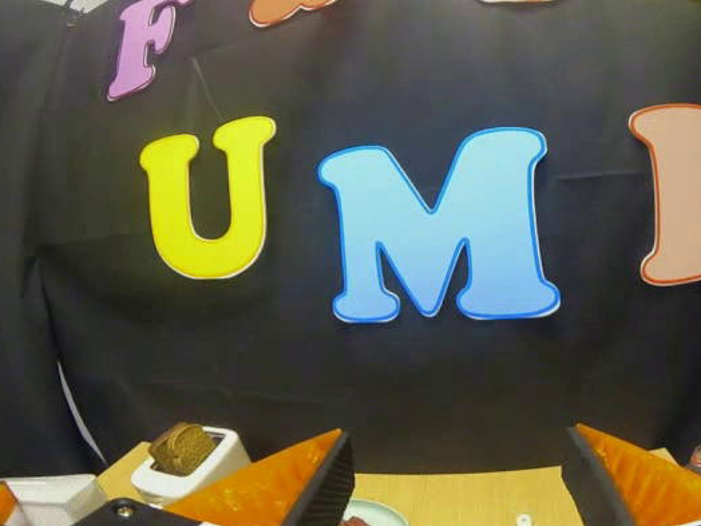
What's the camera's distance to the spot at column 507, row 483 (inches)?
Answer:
Relative to the camera, the spot at column 507, row 483 sits at a depth of 22.9 inches.
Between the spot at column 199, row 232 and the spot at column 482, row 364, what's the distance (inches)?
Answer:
The real-world distance between the spot at column 199, row 232 and the spot at column 482, row 364 is approximately 21.0 inches.
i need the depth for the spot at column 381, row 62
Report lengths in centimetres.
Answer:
The camera sees the spot at column 381, row 62 at a depth of 60.0 centimetres.
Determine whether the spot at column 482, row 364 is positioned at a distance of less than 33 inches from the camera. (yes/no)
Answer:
Yes
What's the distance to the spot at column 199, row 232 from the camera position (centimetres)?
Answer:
In this image, the depth of the spot at column 199, row 232 is roughly 73.3 centimetres.
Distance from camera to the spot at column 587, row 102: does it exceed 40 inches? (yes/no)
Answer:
No
